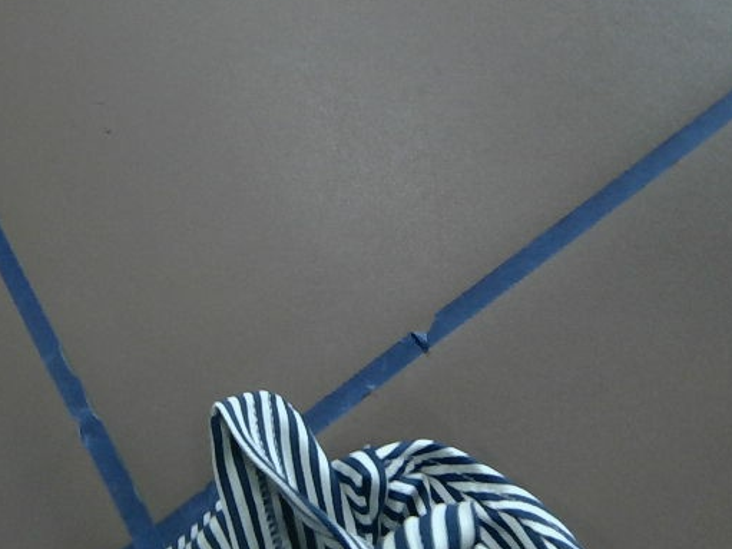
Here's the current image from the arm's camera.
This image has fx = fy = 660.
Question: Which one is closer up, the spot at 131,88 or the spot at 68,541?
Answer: The spot at 68,541

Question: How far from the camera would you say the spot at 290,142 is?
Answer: 0.310m

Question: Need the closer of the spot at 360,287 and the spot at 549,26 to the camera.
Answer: The spot at 360,287

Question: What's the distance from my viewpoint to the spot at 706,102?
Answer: 0.285m

